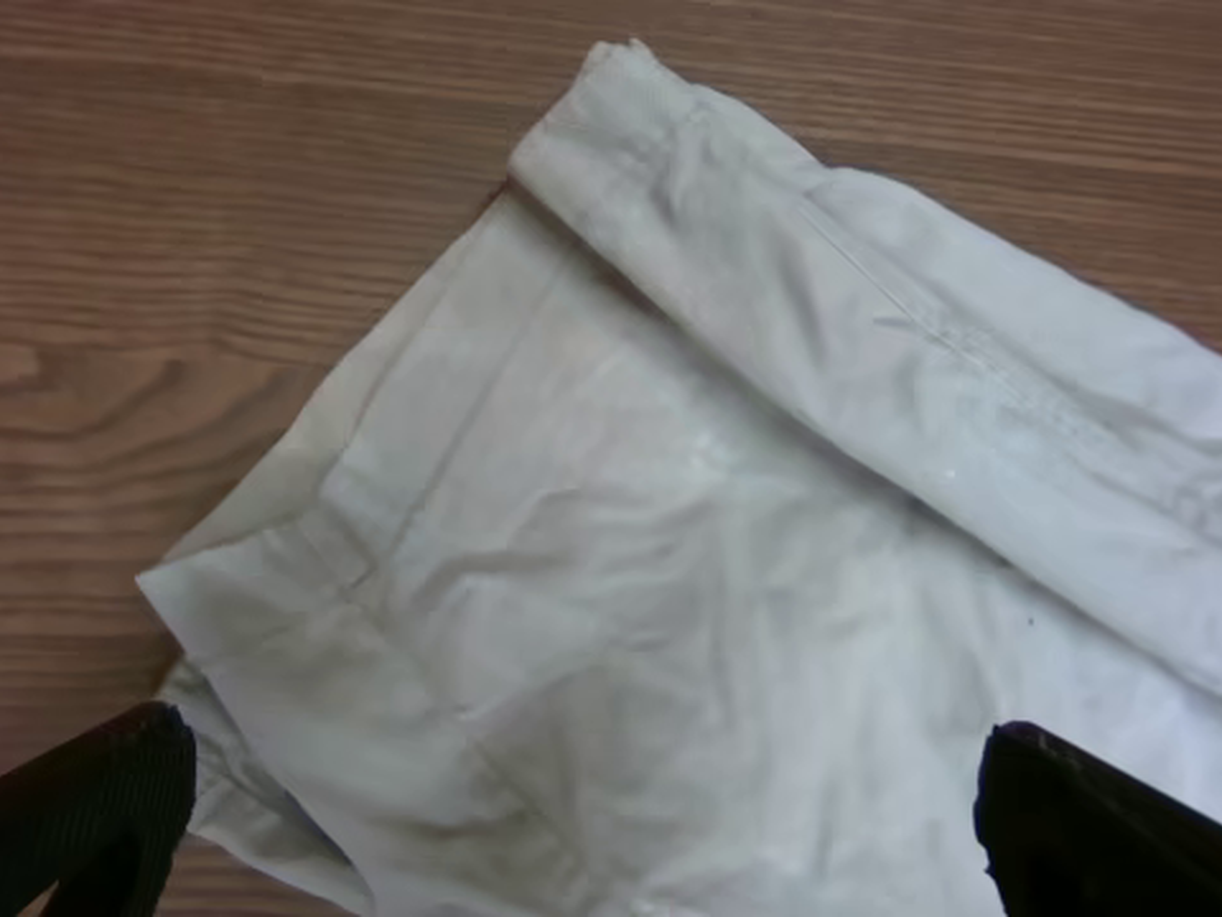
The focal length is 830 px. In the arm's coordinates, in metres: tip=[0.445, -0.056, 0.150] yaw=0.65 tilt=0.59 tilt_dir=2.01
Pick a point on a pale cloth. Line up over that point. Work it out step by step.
Pale cloth: at (759, 495)
Spot straight below the gripper: (516, 637)
Error right in the picture ≈ 0.075 m
Error up in the picture ≈ 0.043 m
Picture right, in the arm's axes = (cos(yaw), sin(yaw)) = (cos(0.65), sin(0.65)) = (0.796, 0.605)
Picture up, in the arm's axes = (-sin(yaw), cos(yaw)) = (-0.605, 0.796)
Move = error right × picture right + error up × picture up = 0.075 × (0.796, 0.605) + 0.043 × (-0.605, 0.796) = (0.034, 0.080) m
Goal = tip + move = (0.445, -0.056) + (0.034, 0.080) = (0.479, 0.024) m
Distance to move = √(0.034² + 0.080²) = 0.087 m
Lined up before moving (within 0.02 m)? 0.087 ≥ 0.02, so no
